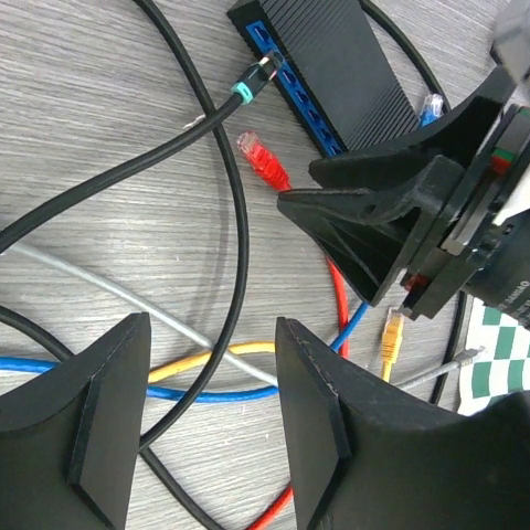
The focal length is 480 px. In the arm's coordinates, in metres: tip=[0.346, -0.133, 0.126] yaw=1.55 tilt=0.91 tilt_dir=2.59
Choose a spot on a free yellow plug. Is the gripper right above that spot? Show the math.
Free yellow plug: at (390, 356)
Where the gripper would land: (97, 281)
Offset right in the image ≈ 0.237 m
Offset up in the image ≈ -0.080 m
Image right, in the arm's axes = (cos(yaw), sin(yaw)) = (cos(1.55), sin(1.55)) = (0.021, 1.000)
Image up, in the arm's axes = (-sin(yaw), cos(yaw)) = (-1.000, 0.021)
Move = offset right * image right + offset up * image up = 0.237 * (0.021, 1.000) + (-0.080) * (-1.000, 0.021) = (0.085, 0.235) m
Target = tip + move = (0.346, -0.133) + (0.085, 0.235) = (0.431, 0.102) m
Length of the move = sqrt(0.085^2 + 0.235^2) = 0.250 m
Lined up (within 0.02 m)? 0.250 >= 0.02, so no
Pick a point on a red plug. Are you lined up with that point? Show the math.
Red plug: at (263, 160)
Where the gripper would land: (97, 281)
Offset right in the image ≈ 0.101 m
Offset up in the image ≈ 0.063 m
Image right, in the arm's axes = (cos(yaw), sin(yaw)) = (cos(1.55), sin(1.55)) = (0.021, 1.000)
Image up, in the arm's axes = (-sin(yaw), cos(yaw)) = (-1.000, 0.021)
Move = offset right * image right + offset up * image up = 0.101 * (0.021, 1.000) + 0.063 * (-1.000, 0.021) = (-0.061, 0.102) m
Target = tip + move = (0.346, -0.133) + (-0.061, 0.102) = (0.285, -0.031) m
Length of the move = sqrt((-0.061)^2 + 0.102^2) = 0.119 m
Lined up (within 0.02 m)? 0.119 >= 0.02, so no
